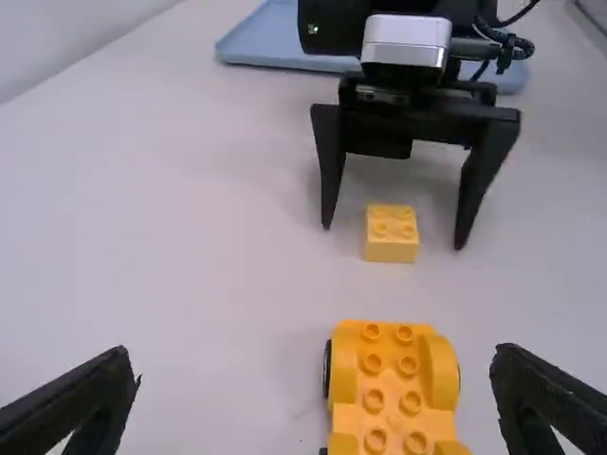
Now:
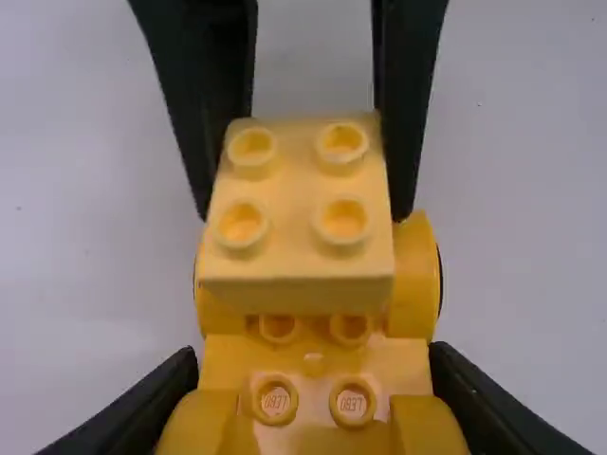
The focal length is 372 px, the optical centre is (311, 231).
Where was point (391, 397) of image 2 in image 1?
[436, 442]
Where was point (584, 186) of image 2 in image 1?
[562, 337]
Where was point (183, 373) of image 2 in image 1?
on the gripper
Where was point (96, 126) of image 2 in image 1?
[252, 245]
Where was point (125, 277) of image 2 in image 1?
[273, 347]
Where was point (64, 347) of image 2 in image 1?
[238, 384]
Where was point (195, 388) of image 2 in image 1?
on the gripper
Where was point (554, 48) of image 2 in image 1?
[551, 238]
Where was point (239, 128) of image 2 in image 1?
moved
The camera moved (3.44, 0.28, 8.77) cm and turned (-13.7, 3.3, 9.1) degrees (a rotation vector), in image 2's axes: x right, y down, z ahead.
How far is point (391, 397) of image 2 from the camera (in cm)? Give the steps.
In image 1: (436, 442)
Lens distortion: small
Without the rotation = (436, 442) rotated by (13.7, -3.3, -9.1) degrees = (424, 317)
Shift in y = 317 - 397 = -80 px
Pixels from centre = 317 - 231 = 86 px
Depth = (focal length · move down - pixels from centre · move ahead) / shift = (372 · 0.28 - 86 · 8.77) / (-80) = (104.16 - 754.22) / (-80) = -650.06 / (-80) = 8.1 cm
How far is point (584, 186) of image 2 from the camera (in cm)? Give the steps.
In image 1: (562, 337)
Lens distortion: small
Without the rotation = (562, 337) rotated by (13.7, -3.3, -9.1) degrees = (532, 207)
Shift in x = 532 - 584 = -52 px
Pixels from centre = 532 - 311 = 221 px
Depth = (focal length · move right - pixels from centre · move ahead) / shift = (372 · 3.44 - 221 · 8.77) / (-52) = (1279.68 - 1938.17) / (-52) = -658.49 / (-52) = 12.7 cm
